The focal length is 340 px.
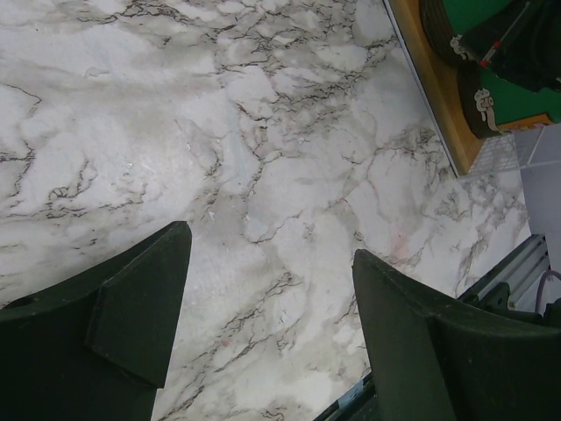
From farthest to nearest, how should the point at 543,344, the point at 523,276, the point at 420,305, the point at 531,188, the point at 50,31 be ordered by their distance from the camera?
1. the point at 531,188
2. the point at 523,276
3. the point at 50,31
4. the point at 420,305
5. the point at 543,344

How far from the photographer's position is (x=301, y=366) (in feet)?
0.860

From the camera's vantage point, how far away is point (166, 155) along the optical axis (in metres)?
0.209

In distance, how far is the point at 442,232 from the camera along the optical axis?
0.415 metres

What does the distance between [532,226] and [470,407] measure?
72.3 centimetres

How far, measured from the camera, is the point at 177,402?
0.201 metres

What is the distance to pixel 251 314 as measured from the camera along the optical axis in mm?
237

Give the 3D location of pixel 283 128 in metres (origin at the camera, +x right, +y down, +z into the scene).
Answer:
(0.001, -0.067, 0.269)

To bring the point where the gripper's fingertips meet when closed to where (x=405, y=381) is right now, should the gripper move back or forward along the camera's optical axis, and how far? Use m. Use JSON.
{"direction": "back", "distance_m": 0.059}

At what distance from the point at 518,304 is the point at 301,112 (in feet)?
1.688

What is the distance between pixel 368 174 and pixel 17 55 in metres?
0.272

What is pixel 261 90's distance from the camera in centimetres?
25.9

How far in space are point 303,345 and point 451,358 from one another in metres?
0.212

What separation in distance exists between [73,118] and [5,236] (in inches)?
2.62

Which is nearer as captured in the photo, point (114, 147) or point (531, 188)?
point (114, 147)

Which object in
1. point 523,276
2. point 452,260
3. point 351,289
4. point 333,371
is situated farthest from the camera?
point 523,276

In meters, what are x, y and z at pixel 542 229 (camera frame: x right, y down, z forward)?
(0.488, 0.028, 0.639)

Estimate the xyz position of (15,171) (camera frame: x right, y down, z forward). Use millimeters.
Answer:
(-127, -21, 161)

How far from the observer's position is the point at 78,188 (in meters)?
0.177

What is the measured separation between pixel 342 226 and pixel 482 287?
0.304 meters

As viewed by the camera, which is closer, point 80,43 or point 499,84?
point 80,43

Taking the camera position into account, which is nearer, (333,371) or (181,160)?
(181,160)

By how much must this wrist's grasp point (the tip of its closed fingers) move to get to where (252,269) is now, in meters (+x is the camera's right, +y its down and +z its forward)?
(-0.015, 0.020, 0.092)

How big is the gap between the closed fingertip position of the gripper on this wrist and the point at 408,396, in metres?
0.078

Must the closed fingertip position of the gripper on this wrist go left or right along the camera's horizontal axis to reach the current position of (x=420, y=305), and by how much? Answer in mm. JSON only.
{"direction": "right", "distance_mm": 41}

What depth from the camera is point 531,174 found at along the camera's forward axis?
24.51 inches

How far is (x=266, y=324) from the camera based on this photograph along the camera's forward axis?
24.5 centimetres
